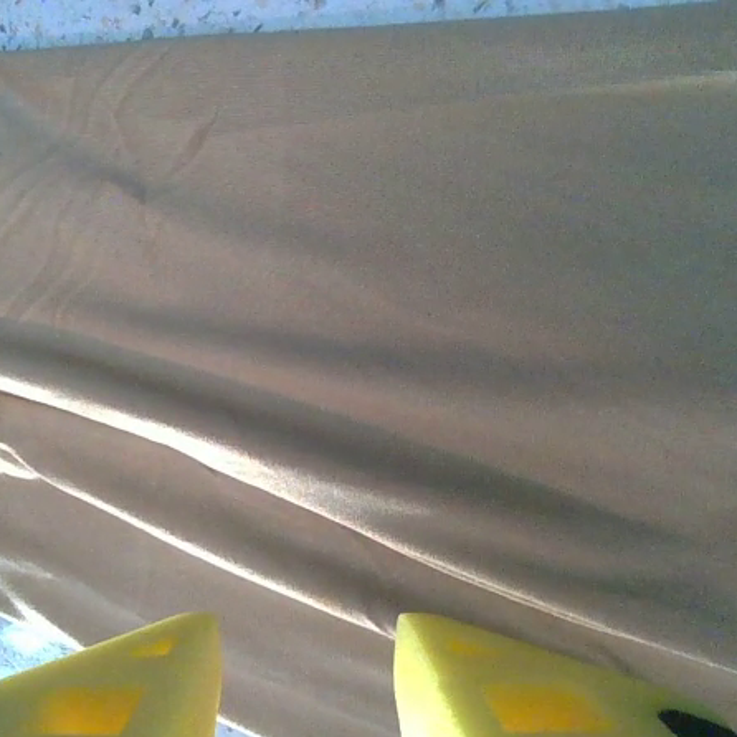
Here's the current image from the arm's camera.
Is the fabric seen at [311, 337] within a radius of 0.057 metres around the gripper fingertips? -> No.
